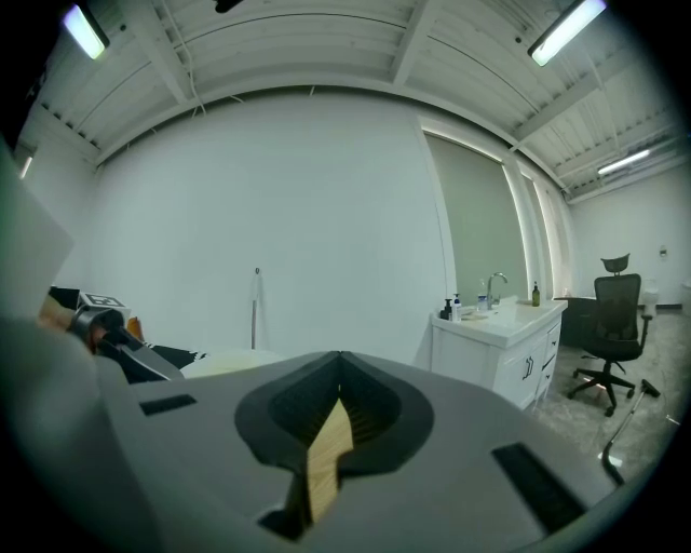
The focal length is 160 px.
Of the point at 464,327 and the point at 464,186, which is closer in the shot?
the point at 464,327

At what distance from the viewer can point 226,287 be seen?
0.801m

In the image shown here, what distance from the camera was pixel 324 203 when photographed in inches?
35.24

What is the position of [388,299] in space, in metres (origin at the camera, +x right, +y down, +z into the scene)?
(0.242, 0.139, 0.891)

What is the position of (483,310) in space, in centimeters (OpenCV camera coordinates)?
(90.8, 23.4, 87.2)

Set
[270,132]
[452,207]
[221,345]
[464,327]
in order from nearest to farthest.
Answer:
1. [464,327]
2. [221,345]
3. [270,132]
4. [452,207]

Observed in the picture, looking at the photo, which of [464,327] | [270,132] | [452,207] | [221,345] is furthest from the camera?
[452,207]

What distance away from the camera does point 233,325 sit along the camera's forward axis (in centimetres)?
79.0

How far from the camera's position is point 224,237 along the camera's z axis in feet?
2.684

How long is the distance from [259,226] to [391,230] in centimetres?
76.1

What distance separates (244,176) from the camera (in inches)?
33.66

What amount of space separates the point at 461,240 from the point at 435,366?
0.973 meters

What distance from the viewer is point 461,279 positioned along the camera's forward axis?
110.6 cm

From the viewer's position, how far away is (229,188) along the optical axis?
83.9cm

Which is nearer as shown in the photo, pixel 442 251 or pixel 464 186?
pixel 442 251

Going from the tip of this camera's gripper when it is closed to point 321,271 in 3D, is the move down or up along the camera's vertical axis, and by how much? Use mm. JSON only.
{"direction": "up", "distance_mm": 71}

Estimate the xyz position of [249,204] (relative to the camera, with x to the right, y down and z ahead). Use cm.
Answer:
(-56.3, -41.7, 84.8)

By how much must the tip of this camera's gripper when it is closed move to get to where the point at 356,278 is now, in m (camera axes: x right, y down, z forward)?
(0.072, -0.036, 0.775)

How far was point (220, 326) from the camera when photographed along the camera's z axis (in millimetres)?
780

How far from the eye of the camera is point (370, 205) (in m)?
0.925

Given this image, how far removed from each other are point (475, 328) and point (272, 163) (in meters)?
1.443

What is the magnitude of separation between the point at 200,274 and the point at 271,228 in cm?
52.4

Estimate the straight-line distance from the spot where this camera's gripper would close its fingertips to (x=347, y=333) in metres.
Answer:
0.790

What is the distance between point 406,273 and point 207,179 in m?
1.448

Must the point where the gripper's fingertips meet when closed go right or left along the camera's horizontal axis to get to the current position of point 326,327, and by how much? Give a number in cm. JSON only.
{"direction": "left", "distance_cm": 9.0}

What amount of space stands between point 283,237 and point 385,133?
109.6 cm
